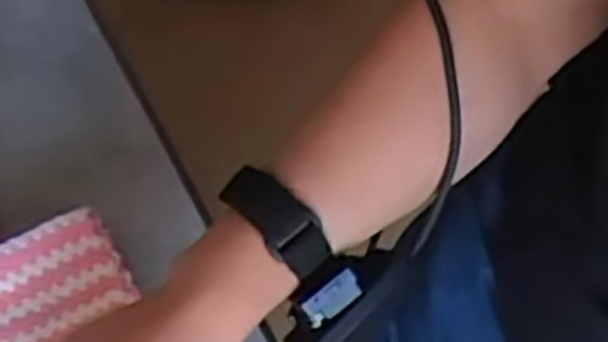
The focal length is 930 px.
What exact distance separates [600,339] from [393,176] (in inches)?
5.22

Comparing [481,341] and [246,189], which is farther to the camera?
[481,341]

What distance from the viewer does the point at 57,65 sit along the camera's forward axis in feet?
1.999

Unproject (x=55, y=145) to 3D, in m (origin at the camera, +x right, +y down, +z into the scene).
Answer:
(-0.149, -0.015, 0.576)

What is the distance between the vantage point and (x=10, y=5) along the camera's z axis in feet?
2.018

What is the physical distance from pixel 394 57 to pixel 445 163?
5.9 centimetres

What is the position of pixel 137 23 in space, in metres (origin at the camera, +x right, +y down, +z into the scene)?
(-0.213, -0.190, 1.240)

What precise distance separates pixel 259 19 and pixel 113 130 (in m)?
0.733

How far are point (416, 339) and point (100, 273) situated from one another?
0.188 metres

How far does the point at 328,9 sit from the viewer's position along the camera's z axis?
52.34 inches

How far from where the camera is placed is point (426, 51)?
433mm

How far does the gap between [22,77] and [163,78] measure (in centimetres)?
67.4

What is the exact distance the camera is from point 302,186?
0.447 meters

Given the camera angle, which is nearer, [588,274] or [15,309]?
[588,274]

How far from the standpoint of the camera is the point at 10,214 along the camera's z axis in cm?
55.5

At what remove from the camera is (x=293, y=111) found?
1343mm

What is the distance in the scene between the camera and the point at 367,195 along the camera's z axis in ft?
1.493

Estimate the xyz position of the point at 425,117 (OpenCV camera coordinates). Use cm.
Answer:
(5.8, -2.5, 44.4)

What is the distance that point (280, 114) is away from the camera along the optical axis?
4.373ft

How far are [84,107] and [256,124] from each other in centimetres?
74.5
